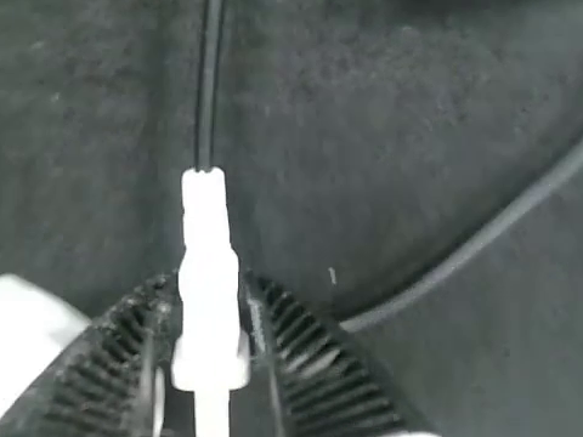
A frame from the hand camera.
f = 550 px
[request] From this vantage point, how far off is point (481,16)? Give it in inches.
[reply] 5.0in
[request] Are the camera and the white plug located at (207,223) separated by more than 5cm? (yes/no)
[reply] Yes
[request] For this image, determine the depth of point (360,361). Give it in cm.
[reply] 10.0cm
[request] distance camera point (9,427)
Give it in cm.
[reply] 8.2cm
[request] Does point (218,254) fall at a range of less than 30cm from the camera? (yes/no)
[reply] Yes
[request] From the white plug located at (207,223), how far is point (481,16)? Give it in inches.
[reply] 3.0in
